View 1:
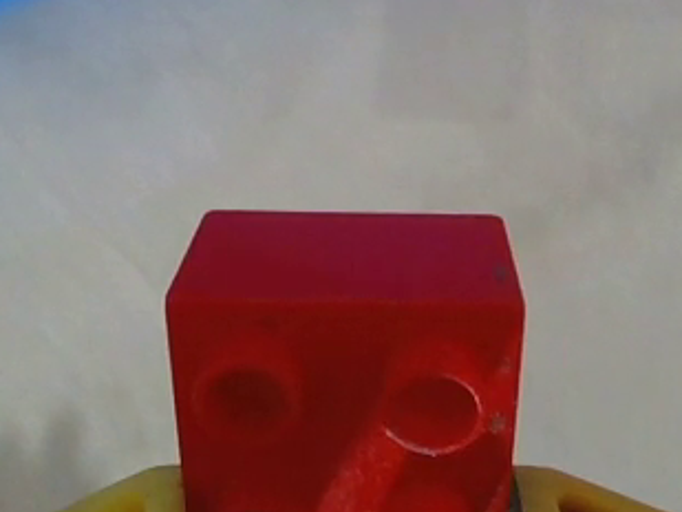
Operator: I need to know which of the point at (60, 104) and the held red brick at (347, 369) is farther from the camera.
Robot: the point at (60, 104)
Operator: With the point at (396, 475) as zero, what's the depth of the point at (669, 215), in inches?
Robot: 4.7 inches
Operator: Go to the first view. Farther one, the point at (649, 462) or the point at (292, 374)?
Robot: the point at (649, 462)
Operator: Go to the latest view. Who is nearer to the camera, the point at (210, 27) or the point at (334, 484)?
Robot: the point at (334, 484)
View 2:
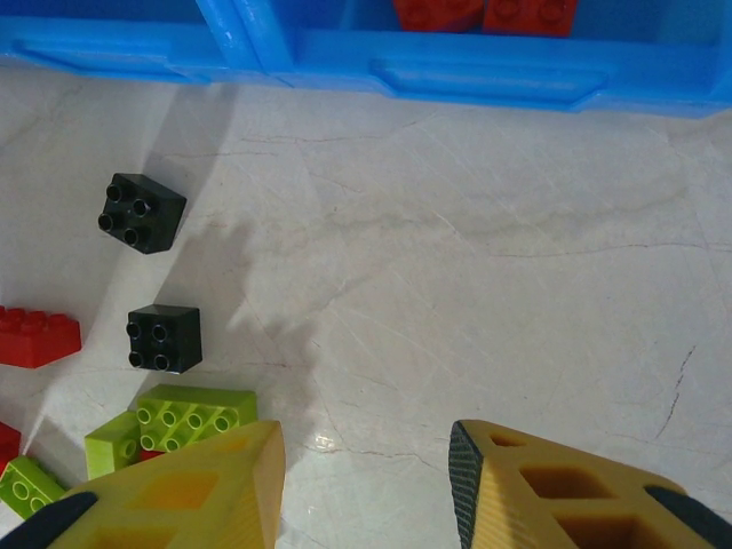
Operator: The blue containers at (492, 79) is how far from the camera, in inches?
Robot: 5.8 inches
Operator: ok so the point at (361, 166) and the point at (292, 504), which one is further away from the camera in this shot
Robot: the point at (292, 504)
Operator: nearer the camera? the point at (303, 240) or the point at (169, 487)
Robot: the point at (169, 487)
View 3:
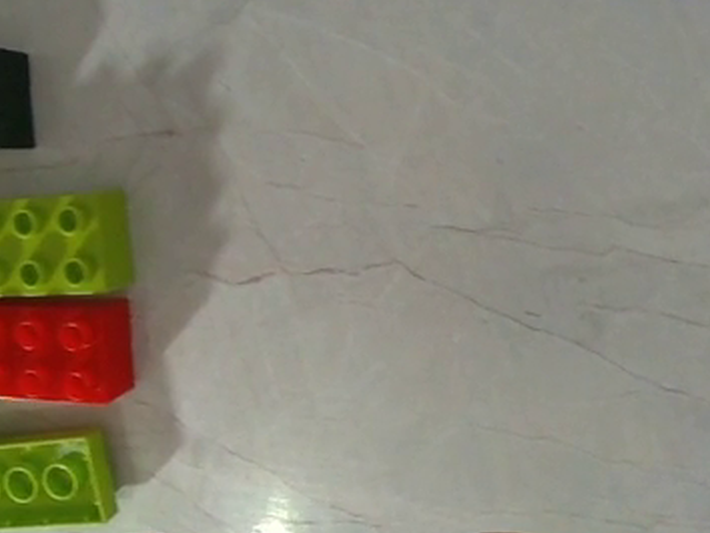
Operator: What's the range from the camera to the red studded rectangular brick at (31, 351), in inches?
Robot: 9.8 inches
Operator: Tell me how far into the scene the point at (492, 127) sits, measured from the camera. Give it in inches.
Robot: 9.0 inches
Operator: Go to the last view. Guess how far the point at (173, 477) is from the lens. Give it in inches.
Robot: 10.5 inches
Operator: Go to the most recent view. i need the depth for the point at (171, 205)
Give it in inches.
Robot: 10.0 inches
